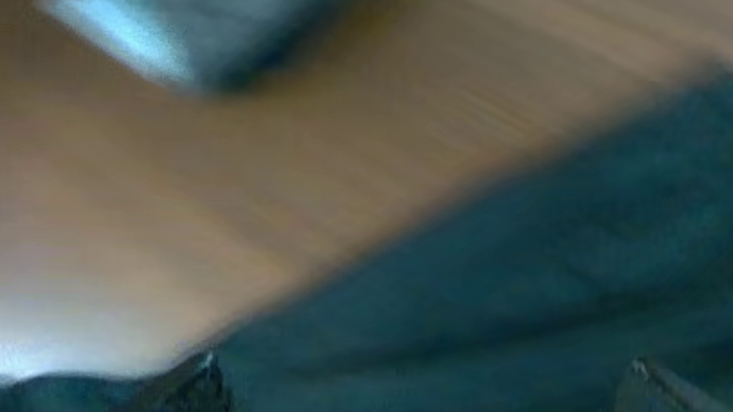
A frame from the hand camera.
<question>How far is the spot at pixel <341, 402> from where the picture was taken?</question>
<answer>about 0.380 meters</answer>
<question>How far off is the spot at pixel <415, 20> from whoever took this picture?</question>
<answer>about 0.488 meters</answer>
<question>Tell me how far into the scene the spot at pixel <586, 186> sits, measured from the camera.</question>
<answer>about 0.398 meters</answer>
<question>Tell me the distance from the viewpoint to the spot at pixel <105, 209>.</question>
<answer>about 0.483 meters</answer>
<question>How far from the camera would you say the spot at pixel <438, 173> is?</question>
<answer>about 0.428 meters</answer>
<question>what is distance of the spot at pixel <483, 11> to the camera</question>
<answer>about 0.477 meters</answer>
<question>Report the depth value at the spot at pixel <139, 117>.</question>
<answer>about 0.513 meters</answer>
